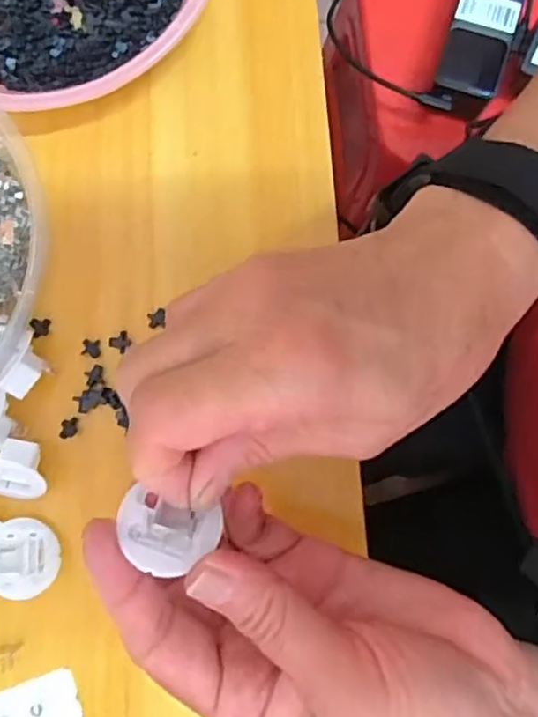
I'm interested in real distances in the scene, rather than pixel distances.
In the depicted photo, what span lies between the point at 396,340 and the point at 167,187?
18.4 cm

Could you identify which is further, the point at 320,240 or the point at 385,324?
the point at 320,240

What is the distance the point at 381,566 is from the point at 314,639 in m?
0.06

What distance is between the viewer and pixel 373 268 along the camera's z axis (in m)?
0.20

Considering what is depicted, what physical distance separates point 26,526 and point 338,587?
0.14 metres

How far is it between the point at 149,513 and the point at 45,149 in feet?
0.69

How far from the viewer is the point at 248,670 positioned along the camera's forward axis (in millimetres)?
224

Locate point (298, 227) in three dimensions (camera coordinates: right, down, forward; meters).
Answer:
(0.015, -0.069, 0.329)

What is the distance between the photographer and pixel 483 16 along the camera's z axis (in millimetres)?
527

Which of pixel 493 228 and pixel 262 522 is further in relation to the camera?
pixel 262 522

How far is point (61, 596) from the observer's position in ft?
1.02

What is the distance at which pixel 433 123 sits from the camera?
1.875 ft

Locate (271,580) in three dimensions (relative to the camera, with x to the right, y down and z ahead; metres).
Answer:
(0.000, 0.064, 0.212)

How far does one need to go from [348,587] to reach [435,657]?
4.2 cm

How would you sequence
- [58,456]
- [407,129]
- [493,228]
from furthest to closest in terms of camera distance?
[407,129] → [58,456] → [493,228]

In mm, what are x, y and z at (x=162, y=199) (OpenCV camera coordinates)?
(-56, -84, 325)

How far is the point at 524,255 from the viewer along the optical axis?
0.689 feet

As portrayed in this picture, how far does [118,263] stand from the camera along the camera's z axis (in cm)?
32.5

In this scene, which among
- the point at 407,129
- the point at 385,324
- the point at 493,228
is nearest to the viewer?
the point at 385,324

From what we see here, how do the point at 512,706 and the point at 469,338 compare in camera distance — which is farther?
the point at 512,706

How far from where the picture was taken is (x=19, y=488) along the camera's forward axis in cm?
30.8

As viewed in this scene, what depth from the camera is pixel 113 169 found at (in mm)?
328
